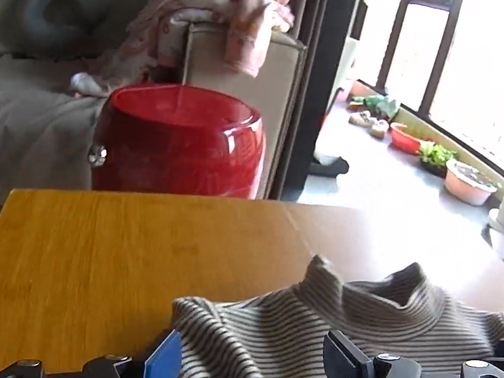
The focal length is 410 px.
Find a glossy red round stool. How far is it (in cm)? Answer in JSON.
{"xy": [172, 139], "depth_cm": 48.1}
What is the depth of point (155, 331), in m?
0.243
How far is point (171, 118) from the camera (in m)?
0.491
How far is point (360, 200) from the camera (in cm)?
176.6
